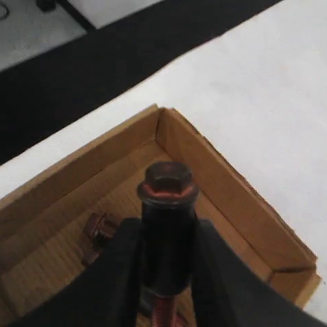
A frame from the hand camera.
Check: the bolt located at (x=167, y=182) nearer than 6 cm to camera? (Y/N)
N
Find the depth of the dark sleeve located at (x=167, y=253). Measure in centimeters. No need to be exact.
11
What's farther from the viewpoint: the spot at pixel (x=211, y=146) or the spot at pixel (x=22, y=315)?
spot at pixel (x=211, y=146)
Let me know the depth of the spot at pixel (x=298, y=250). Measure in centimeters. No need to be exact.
22
